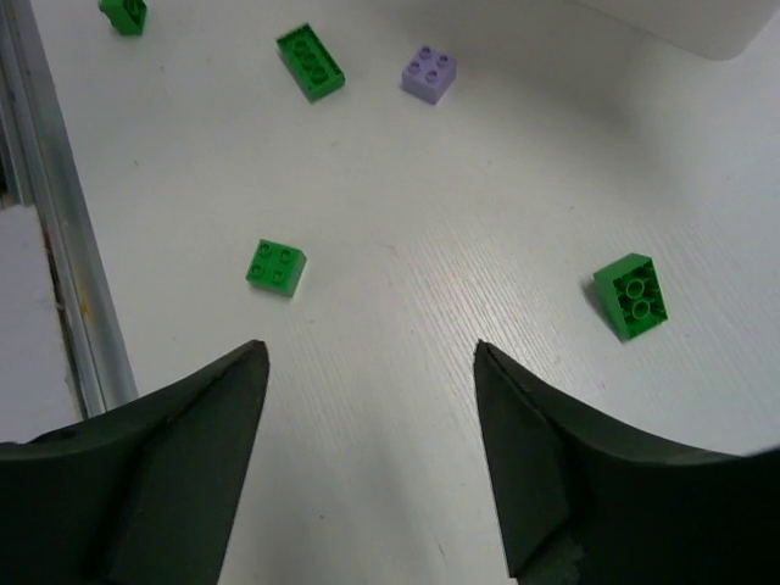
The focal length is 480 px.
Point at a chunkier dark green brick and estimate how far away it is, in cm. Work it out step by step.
Pixel: (307, 57)
Opposite edges: (293, 72), (327, 51)
Apparent size = sqrt((327 - 293)^2 + (72 - 51)^2) = 40 px
Actual size ≈ 3.4 cm
Depth = focal length * actual size / apparent size = 480 * 3.4 / 40 = 40.8 cm
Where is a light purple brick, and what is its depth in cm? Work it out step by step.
Pixel: (429, 73)
Opposite edges: (409, 63), (449, 85)
Apparent size = sqrt((449 - 409)^2 + (85 - 63)^2) = 46 px
Actual size ≈ 3.5 cm
Depth = focal length * actual size / apparent size = 480 * 3.5 / 46 = 36.5 cm
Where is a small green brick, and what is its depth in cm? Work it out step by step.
Pixel: (627, 285)
Opposite edges: (618, 259), (645, 331)
Apparent size = sqrt((645 - 618)^2 + (331 - 259)^2) = 77 px
Actual size ≈ 5.1 cm
Depth = focal length * actual size / apparent size = 480 * 5.1 / 77 = 31.8 cm
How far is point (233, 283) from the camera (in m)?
0.353
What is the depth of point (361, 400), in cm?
32.5
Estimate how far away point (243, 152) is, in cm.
38.2
